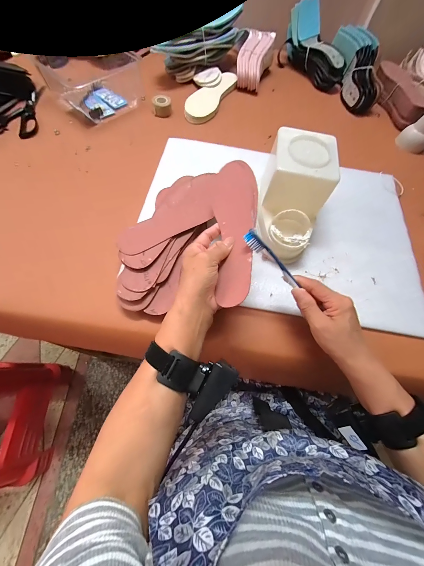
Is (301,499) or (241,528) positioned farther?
(301,499)

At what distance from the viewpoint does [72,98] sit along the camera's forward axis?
0.55 m

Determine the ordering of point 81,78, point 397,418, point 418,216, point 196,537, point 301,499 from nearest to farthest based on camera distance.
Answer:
point 196,537, point 301,499, point 397,418, point 418,216, point 81,78

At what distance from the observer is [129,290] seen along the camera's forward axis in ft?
1.06

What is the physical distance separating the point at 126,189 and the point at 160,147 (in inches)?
5.49

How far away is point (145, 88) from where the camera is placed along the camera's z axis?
0.60 m

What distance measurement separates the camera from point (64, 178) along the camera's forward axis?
465mm

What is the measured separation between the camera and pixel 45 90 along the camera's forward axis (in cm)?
55.3

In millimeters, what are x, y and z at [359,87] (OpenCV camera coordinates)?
(373, -494, 570)

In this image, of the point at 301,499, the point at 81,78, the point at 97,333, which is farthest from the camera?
the point at 81,78

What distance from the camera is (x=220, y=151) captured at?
48.6 cm

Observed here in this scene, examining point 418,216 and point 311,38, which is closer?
point 418,216

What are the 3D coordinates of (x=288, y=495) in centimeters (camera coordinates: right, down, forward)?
(6.3, 17.6, 18.7)

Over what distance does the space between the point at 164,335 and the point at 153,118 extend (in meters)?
0.55

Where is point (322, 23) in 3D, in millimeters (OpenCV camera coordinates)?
(371, -870, 755)

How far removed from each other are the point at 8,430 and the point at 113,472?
2.662ft

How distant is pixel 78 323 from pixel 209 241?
0.801ft

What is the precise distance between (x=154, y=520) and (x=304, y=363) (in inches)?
10.85

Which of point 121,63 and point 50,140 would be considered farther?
point 121,63

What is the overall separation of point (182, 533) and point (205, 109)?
72.2 centimetres

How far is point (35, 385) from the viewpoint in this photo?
2.637ft

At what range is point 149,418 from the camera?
8.62 inches

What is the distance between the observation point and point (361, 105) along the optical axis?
585mm
